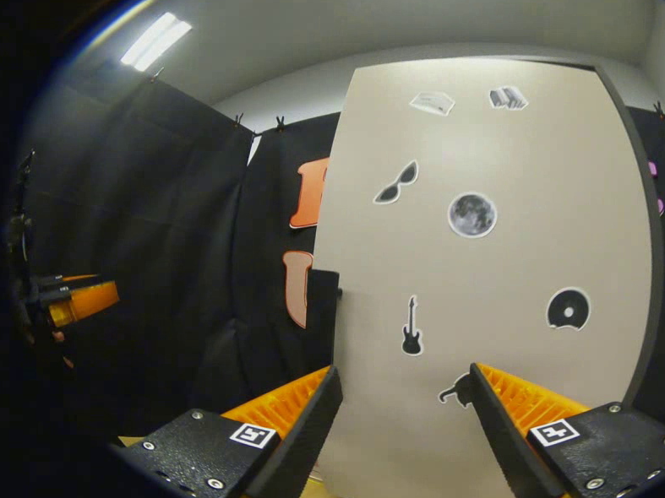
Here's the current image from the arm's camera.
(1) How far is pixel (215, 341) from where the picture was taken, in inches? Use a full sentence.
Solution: The distance from the camera to pixel (215, 341) comes out to 35.4 inches.
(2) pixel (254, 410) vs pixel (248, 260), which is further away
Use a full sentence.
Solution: Between pixel (254, 410) and pixel (248, 260), the more distant from the lens is pixel (248, 260).
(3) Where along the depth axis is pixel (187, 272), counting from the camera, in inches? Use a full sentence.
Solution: Pixel (187, 272) lies at roughly 34.6 inches from the camera.
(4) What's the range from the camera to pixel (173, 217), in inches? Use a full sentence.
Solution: Pixel (173, 217) appears at a camera distance of 34.3 inches.
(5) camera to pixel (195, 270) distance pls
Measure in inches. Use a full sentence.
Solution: The z-distance from the camera to pixel (195, 270) is 35.0 inches.
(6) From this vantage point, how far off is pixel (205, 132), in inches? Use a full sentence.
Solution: The estimated depth of pixel (205, 132) from the camera is 35.8 inches.
